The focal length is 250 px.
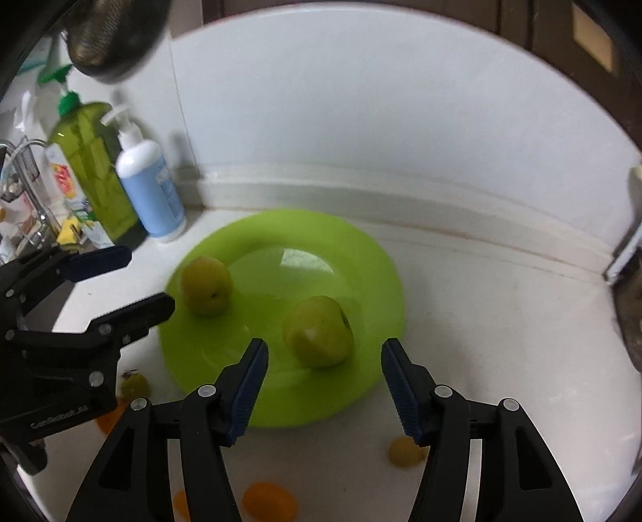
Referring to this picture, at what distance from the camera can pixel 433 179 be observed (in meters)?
0.248

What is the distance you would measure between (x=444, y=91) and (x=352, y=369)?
26.1 centimetres

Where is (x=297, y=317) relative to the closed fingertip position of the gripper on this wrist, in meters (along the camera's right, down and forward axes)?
(-0.019, -0.009, 0.033)

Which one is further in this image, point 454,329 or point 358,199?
point 358,199

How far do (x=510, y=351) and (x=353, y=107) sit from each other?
0.285 meters

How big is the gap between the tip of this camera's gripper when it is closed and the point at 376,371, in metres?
0.058

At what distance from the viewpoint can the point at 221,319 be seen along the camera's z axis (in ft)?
0.671

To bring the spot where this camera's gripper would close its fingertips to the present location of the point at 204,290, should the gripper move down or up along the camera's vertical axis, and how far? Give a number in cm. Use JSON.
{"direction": "up", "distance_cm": 2.5}

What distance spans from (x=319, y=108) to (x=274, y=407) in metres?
0.267

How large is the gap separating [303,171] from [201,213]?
0.161 meters

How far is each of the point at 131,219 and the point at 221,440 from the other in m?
0.320

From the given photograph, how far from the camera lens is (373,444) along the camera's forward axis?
0.146m

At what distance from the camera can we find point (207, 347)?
0.606 feet

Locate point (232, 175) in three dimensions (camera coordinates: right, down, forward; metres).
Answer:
(-0.119, -0.130, 0.287)

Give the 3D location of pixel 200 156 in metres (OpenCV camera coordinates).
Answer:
(-0.163, -0.158, 0.271)

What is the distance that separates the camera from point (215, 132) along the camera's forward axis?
0.792 ft

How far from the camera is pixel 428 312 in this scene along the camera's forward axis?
214mm

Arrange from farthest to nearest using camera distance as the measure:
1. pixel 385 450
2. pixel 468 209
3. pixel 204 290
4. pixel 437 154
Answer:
pixel 468 209 → pixel 437 154 → pixel 204 290 → pixel 385 450

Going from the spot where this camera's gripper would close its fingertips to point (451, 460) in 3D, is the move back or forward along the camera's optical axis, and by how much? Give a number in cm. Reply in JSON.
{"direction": "back", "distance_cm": 8.5}

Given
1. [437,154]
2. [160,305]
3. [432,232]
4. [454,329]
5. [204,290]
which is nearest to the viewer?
[160,305]

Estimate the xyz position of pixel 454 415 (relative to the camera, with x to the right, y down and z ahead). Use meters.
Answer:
(0.041, 0.043, 0.060)

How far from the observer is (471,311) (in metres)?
0.213

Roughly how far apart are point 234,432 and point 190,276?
147mm

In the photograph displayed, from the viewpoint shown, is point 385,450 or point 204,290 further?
point 204,290

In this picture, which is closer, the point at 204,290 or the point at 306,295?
the point at 204,290

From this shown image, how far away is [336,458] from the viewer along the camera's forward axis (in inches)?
5.51

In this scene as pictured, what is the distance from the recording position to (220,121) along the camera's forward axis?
0.753 feet
